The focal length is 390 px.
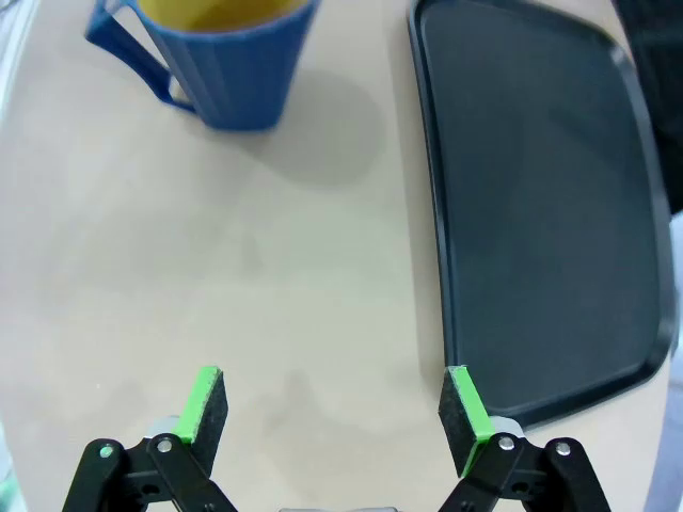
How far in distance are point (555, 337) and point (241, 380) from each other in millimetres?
225

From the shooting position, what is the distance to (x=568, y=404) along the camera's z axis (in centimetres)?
25.1

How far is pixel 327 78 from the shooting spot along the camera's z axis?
23.7cm

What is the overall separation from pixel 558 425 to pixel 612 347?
82 millimetres

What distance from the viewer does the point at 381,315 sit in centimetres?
23.7

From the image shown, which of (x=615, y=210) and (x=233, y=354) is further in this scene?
(x=615, y=210)

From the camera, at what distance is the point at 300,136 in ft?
0.763

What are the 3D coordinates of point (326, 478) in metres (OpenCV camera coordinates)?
(-0.011, 0.140, 0.225)

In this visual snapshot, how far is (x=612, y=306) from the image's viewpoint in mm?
270

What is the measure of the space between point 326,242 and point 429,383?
0.114 meters

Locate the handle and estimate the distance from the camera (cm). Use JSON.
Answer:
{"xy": [115, 50], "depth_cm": 14.6}

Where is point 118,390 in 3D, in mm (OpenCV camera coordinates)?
(-140, 79, 205)

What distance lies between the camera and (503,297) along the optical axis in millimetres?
250

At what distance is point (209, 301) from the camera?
8.61 inches

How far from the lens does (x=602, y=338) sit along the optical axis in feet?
0.876

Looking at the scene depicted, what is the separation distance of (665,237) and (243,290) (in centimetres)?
38.2

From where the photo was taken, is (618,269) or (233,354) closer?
(233,354)

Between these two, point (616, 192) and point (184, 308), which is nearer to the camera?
point (184, 308)
